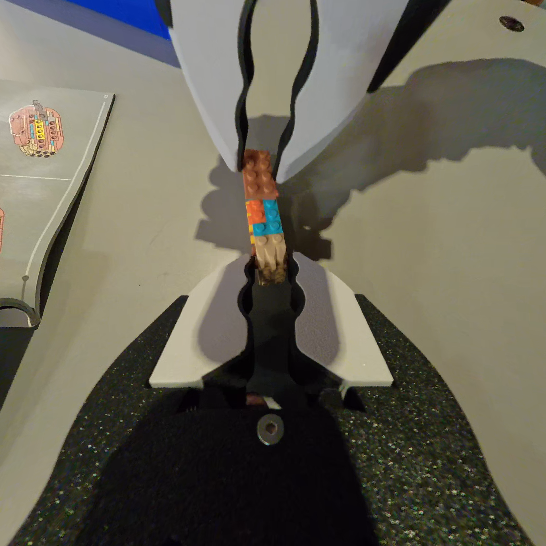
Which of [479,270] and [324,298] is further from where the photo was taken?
[479,270]

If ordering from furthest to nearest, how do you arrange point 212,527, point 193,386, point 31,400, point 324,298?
point 31,400 → point 324,298 → point 193,386 → point 212,527

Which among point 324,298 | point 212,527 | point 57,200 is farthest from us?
point 57,200

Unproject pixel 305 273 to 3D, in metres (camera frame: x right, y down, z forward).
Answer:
(0.015, 0.000, 0.107)

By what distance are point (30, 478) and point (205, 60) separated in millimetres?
200

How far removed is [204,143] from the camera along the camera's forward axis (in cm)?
19.1

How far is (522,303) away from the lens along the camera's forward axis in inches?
6.77

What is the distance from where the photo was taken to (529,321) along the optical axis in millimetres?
168

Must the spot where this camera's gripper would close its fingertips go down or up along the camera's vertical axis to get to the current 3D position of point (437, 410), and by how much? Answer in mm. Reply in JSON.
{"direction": "down", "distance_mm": 43}

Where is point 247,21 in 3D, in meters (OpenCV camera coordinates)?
(-0.008, -0.080, 0.073)

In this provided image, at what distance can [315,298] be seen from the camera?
9.2 centimetres

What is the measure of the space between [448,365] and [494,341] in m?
0.043

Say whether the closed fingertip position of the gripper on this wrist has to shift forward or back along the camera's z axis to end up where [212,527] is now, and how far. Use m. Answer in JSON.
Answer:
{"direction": "back", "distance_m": 0.106}

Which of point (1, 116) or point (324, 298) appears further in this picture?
point (1, 116)

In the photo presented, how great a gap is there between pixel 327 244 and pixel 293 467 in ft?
0.477

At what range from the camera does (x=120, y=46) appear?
0.717 ft

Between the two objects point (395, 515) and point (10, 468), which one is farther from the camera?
point (10, 468)

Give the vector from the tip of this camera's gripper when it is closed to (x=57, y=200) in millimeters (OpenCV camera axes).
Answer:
(-144, -39, 10)

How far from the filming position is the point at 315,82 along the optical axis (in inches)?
3.17

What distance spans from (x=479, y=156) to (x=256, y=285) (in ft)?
0.817

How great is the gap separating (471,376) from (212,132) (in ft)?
0.689

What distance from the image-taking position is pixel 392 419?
55 millimetres

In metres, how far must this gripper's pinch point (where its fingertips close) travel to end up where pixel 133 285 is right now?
0.091

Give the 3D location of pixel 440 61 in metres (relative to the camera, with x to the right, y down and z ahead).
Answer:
(0.194, -0.245, 0.265)

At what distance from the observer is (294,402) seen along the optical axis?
135 millimetres

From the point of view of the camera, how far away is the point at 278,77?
22.8cm

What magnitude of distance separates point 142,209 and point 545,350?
0.997 ft
